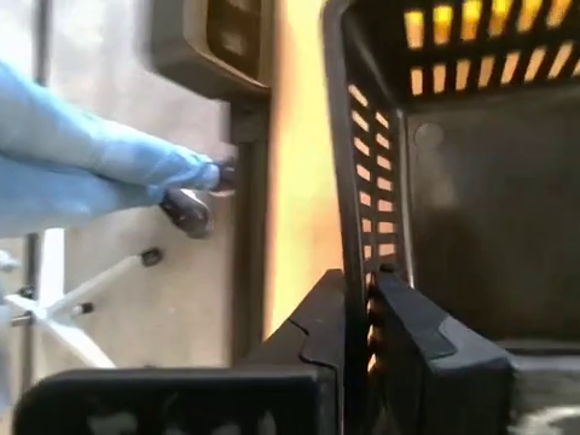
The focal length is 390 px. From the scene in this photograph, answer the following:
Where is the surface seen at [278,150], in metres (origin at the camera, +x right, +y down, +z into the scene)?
(-0.005, -0.030, 0.175)

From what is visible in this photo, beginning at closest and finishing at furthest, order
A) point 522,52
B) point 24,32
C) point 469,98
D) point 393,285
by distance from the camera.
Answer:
point 393,285 < point 522,52 < point 469,98 < point 24,32

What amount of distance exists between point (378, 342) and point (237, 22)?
0.415ft

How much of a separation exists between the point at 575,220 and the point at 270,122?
127 millimetres

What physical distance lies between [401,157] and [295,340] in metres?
0.104

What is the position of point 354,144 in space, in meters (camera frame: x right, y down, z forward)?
(0.016, -0.018, 0.097)

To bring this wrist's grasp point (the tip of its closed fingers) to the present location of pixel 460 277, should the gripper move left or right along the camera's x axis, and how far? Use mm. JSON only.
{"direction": "right", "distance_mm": 45}

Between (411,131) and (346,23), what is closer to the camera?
(346,23)

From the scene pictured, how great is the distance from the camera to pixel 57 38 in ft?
4.687

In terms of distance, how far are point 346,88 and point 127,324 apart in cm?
127.2

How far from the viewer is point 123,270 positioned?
1221 mm

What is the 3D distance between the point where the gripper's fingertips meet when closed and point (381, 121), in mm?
61

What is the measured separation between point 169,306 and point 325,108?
42.85 inches

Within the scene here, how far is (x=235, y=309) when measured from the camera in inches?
7.36

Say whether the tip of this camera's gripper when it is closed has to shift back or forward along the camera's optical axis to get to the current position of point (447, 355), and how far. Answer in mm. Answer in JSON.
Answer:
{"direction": "back", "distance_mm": 49}

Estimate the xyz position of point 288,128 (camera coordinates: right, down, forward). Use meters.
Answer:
(0.000, -0.039, 0.174)

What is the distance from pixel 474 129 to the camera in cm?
14.1

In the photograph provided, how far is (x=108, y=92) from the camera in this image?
1.298 meters

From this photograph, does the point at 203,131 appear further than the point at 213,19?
Yes

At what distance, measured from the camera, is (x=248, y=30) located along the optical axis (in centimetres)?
15.5

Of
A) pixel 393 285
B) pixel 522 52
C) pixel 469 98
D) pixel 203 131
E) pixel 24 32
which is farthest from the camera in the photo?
pixel 24 32

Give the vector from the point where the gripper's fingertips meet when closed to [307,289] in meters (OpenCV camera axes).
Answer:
(-0.011, 0.012, 0.062)

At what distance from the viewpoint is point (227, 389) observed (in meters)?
0.034

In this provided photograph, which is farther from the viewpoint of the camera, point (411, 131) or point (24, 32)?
point (24, 32)

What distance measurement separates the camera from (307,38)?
6.78 inches

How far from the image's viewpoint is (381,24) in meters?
0.112
